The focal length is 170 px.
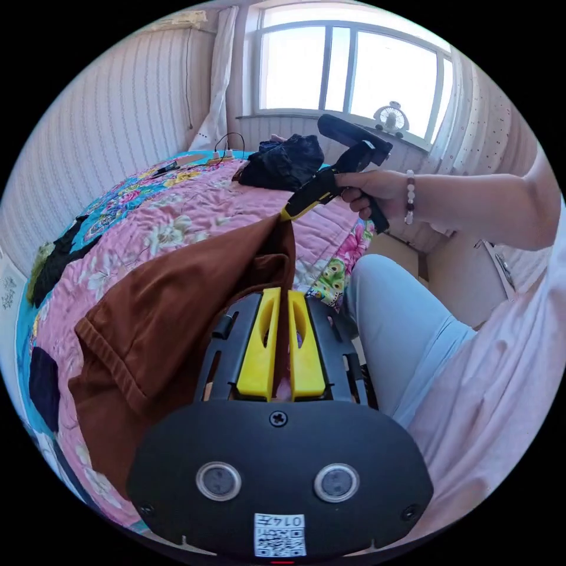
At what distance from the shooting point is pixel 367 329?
323 mm

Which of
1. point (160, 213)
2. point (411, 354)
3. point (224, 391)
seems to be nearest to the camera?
point (224, 391)

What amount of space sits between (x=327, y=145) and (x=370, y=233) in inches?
49.62

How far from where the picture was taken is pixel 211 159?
34.67 inches

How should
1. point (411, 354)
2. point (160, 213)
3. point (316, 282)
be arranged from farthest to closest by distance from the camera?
point (160, 213)
point (316, 282)
point (411, 354)

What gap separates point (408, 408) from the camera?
0.563ft

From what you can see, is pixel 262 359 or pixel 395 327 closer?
pixel 262 359

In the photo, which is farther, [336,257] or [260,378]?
[336,257]

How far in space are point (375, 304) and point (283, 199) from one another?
0.440m

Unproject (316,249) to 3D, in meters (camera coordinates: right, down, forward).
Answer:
(0.077, -0.098, 0.397)

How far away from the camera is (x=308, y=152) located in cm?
57.9

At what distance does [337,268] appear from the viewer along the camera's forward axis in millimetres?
383

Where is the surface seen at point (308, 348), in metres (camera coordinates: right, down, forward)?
(0.012, 0.030, 0.079)

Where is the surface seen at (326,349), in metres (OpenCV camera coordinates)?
(0.020, 0.030, 0.078)

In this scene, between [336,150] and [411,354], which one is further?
[336,150]

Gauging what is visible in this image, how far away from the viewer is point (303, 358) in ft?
0.243

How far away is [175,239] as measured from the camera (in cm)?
38.5

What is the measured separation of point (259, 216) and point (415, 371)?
0.502 meters

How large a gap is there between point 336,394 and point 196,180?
0.969 m

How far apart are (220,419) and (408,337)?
0.300m

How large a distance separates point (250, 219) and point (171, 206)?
1.138 feet

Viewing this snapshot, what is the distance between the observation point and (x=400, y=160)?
91.3cm

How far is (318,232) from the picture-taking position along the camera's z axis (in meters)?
0.432
